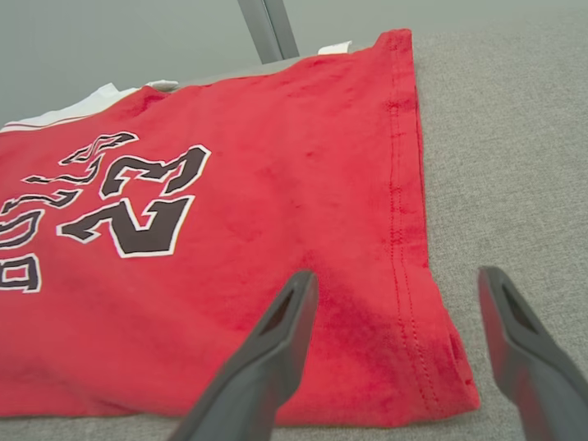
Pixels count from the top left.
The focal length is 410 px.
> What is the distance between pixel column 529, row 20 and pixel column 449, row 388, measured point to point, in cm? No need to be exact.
around 38 centimeters
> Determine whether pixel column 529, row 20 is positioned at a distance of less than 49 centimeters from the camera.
yes
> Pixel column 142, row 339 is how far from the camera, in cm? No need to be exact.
around 18 centimeters
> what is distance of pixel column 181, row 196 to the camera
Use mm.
around 254 millimeters
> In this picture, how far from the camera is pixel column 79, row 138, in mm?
around 372 millimeters
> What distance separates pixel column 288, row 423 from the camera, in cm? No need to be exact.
around 15 centimeters
